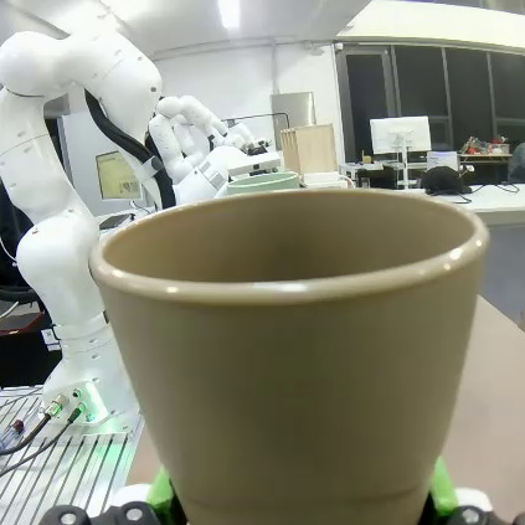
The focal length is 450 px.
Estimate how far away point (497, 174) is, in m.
5.967
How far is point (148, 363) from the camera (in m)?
0.066
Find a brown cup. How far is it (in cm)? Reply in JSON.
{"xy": [294, 372], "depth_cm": 5.9}
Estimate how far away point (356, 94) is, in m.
5.706
